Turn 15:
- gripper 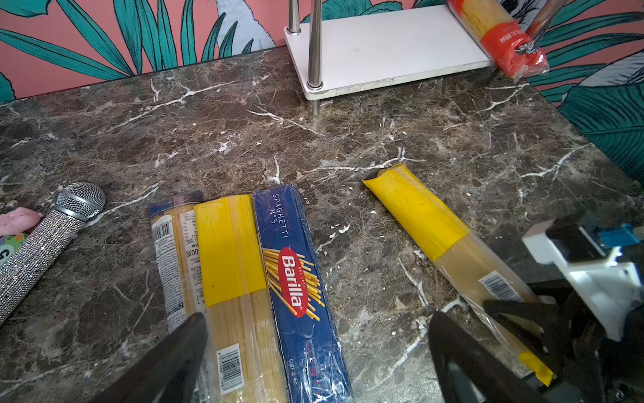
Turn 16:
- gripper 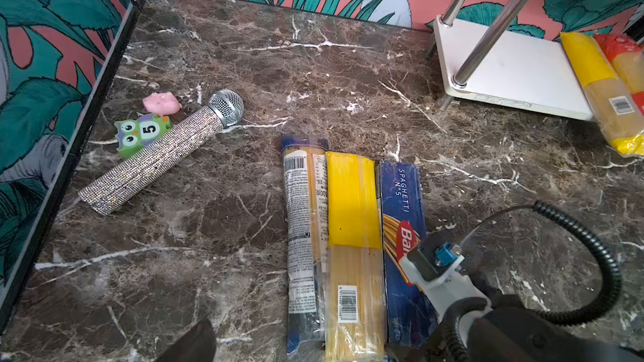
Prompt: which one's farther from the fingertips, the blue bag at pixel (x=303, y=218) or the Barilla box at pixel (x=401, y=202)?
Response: The Barilla box.

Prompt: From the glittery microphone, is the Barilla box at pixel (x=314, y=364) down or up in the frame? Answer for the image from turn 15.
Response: Down.

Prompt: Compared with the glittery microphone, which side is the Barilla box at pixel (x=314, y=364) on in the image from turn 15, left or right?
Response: Right.

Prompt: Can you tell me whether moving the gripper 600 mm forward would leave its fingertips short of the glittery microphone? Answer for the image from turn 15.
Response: No.

